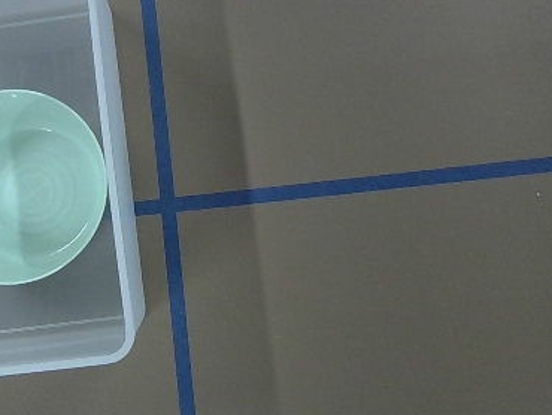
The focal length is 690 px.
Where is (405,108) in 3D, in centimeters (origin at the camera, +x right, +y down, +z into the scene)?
(8.5, -6.6, 47.1)

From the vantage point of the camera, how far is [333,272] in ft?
1.513

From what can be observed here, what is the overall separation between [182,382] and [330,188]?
0.160 metres

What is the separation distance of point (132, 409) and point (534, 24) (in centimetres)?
36.9

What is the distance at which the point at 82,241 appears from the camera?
43.5 cm

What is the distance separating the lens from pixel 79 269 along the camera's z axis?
1.497 feet

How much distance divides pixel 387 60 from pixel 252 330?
201mm

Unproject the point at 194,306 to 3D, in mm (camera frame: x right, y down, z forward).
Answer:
(-54, 66, 456)

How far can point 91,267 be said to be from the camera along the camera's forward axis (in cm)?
45.7

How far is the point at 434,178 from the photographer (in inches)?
18.43

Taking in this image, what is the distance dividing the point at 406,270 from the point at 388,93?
11.8cm

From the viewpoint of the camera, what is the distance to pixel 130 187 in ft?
1.503

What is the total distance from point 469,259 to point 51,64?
1.013ft

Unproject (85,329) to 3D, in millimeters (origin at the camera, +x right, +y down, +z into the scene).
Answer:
(-126, 81, 451)

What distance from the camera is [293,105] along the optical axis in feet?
1.537

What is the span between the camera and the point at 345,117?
469mm

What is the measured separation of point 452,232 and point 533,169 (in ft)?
0.220

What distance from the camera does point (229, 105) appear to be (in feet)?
1.533
